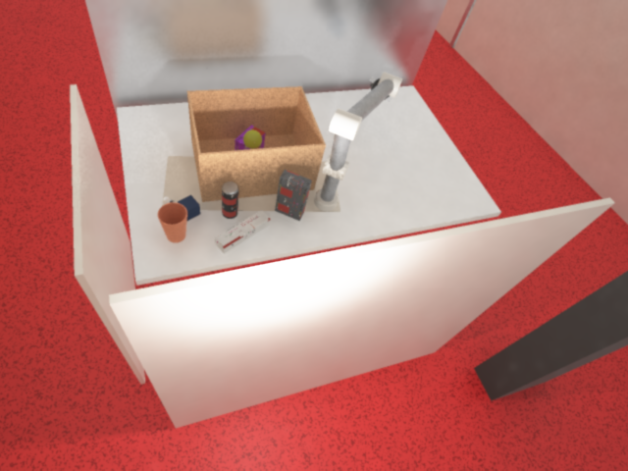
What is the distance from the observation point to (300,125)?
60.46 inches

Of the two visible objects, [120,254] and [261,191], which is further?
[120,254]

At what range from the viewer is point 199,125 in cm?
148.9

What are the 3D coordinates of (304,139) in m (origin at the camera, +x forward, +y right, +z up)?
(1.514, -0.034, 0.349)

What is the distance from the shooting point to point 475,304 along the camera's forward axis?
1673mm

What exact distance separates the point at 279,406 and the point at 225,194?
1155mm

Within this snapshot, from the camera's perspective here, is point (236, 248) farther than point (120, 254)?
No

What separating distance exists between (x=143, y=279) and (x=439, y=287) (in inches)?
36.01

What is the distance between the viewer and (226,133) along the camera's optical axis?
155.8 centimetres

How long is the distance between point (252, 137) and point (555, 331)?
140.8 cm

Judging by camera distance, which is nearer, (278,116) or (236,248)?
(236,248)

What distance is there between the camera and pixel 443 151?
175.5 centimetres

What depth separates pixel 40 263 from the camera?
2.139 meters

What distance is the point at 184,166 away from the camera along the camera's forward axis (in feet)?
4.819

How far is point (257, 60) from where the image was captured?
5.381 feet

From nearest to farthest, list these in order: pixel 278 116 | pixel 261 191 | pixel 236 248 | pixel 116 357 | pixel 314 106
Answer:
pixel 236 248 → pixel 261 191 → pixel 278 116 → pixel 314 106 → pixel 116 357

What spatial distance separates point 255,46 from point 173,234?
2.718 ft

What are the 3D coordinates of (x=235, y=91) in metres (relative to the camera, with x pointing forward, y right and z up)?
(1.417, -0.268, 0.494)

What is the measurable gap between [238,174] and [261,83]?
0.599m

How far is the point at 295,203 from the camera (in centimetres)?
135.4

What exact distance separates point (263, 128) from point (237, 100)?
6.57 inches

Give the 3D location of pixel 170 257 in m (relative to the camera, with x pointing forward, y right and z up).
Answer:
(1.254, -0.439, -0.067)

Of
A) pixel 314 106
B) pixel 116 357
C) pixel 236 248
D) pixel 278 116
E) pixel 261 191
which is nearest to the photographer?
pixel 236 248
